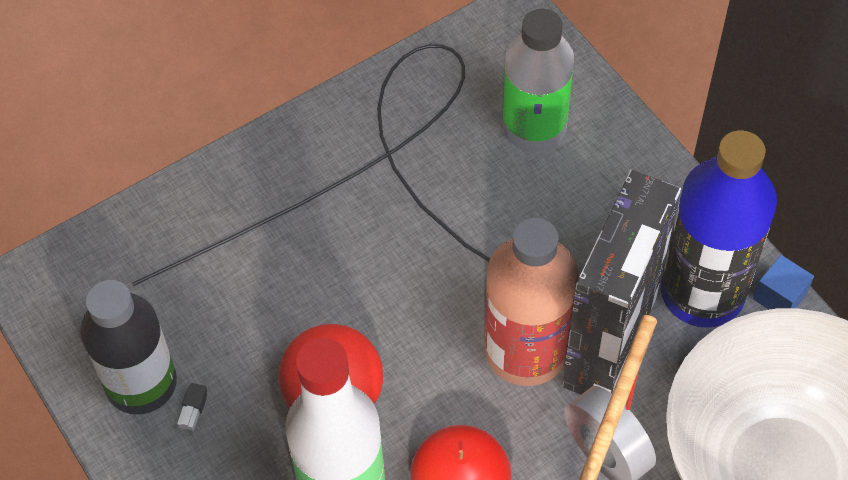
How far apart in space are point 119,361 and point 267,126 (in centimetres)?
28.2

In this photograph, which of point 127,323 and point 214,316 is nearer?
point 127,323

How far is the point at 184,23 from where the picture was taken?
2.46 metres

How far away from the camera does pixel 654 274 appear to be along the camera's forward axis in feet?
3.70

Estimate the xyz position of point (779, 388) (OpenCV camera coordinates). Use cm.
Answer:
(25.9, 10.8, 116.3)

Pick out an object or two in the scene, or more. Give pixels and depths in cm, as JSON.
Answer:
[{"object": "bottle", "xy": [719, 233], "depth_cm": 108.8}, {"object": "cube", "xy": [783, 285], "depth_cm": 118.7}]

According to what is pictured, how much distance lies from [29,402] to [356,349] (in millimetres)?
1130

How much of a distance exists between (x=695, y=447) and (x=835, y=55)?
57.1 cm

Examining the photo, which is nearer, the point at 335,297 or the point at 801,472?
the point at 801,472

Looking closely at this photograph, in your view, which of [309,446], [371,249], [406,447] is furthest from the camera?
[371,249]

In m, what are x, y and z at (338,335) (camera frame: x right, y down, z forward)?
(-0.061, 0.068, 1.131)

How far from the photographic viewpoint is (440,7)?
8.100 ft

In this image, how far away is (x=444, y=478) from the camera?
1079mm

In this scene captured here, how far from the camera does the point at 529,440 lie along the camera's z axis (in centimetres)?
115.9

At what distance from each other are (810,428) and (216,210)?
48.4 centimetres

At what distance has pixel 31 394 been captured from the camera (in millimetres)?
2145

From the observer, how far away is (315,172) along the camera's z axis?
1.28 meters

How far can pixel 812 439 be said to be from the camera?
1.15 meters
